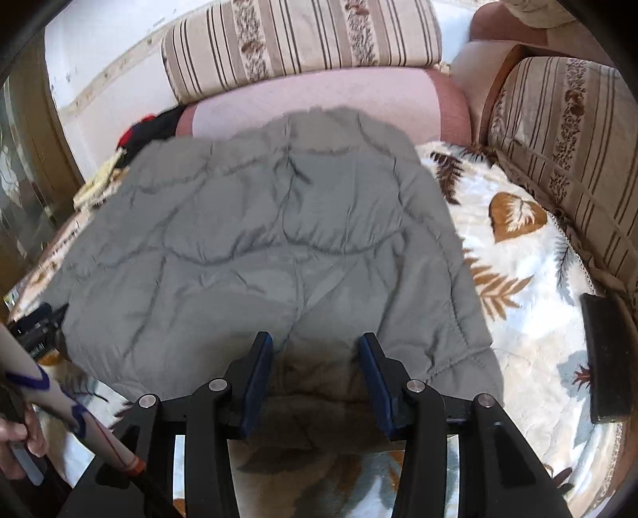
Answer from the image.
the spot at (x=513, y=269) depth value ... 21.1 cm
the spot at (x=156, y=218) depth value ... 17.3 cm
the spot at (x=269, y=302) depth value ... 14.0 cm
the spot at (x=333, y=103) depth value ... 45.3 cm
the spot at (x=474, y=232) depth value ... 25.8 cm
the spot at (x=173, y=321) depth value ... 12.9 cm
